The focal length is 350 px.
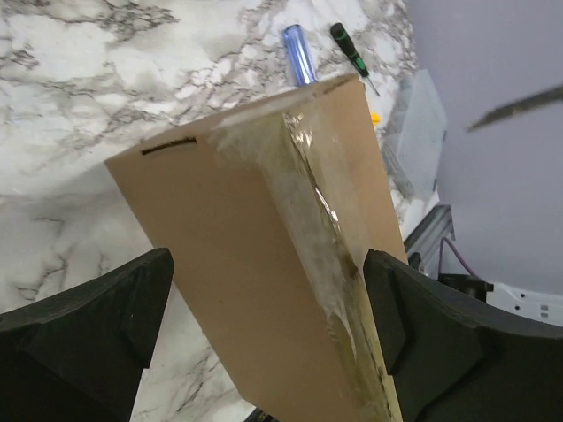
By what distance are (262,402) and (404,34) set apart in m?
0.66

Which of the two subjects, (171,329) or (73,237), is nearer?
(73,237)

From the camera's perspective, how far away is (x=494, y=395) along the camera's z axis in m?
0.06

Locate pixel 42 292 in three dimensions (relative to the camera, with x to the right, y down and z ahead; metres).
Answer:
(-0.155, 0.053, 0.223)

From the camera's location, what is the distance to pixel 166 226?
9.48 inches

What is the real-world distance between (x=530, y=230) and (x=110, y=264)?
31.21 inches

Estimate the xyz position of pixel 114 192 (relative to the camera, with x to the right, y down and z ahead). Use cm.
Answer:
(-12.4, -1.4, 25.8)

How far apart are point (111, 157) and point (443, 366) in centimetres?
24.7

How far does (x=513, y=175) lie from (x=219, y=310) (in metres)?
0.69

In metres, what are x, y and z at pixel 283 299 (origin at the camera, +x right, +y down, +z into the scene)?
(0.001, 0.048, 0.188)

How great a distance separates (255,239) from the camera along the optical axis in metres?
0.18

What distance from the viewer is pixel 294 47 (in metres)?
0.40

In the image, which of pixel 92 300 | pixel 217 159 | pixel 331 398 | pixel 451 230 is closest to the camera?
pixel 92 300

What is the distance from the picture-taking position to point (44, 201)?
0.23m

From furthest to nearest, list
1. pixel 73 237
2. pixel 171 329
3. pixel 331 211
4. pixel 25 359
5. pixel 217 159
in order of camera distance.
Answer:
1. pixel 171 329
2. pixel 73 237
3. pixel 217 159
4. pixel 331 211
5. pixel 25 359

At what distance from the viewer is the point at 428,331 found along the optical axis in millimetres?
88

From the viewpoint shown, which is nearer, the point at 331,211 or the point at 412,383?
the point at 412,383

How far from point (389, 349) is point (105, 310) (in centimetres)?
9.2

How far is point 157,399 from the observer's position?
0.28 metres

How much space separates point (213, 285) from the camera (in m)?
0.24

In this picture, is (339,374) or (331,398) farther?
(331,398)

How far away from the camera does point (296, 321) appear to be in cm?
19.2
